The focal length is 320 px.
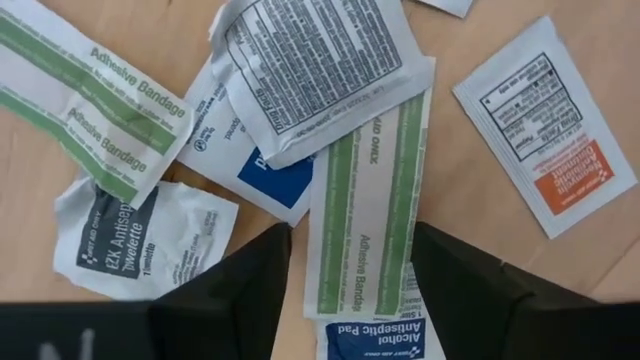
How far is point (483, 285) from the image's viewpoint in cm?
6.6

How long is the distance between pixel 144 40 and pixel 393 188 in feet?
0.28

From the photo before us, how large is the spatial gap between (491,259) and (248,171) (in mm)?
71

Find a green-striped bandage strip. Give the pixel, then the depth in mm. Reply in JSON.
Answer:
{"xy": [370, 205], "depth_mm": 103}

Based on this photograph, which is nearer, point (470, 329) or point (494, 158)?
point (470, 329)

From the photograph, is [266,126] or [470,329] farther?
[266,126]

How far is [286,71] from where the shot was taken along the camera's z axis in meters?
0.09

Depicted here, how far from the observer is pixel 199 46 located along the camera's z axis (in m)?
0.09

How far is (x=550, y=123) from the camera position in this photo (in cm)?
9.8

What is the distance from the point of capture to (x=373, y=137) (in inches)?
3.82

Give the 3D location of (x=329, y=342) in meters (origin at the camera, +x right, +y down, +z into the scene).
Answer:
(0.003, 0.058, 0.118)

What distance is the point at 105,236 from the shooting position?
105 mm

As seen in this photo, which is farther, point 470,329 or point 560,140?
point 560,140

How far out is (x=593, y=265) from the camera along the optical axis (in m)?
0.11

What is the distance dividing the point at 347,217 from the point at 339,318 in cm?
3.9

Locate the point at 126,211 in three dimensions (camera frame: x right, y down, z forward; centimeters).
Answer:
(-6.3, 0.9, 10.3)

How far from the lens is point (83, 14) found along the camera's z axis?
0.09 m

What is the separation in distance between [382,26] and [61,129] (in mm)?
99
